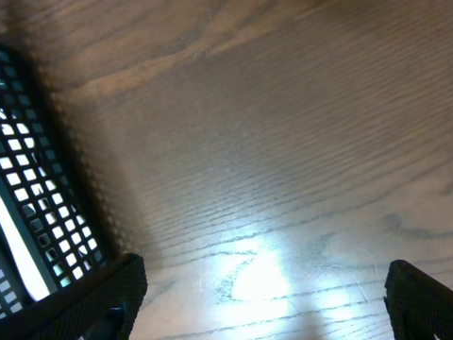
What side-to-side motion aligns the claw with the black basket @ (13,137) in millimeters?

left: 187 millimetres

Would the black basket @ (13,137) remain out ahead of the end effector after it moves 190 millimetres forward?

no

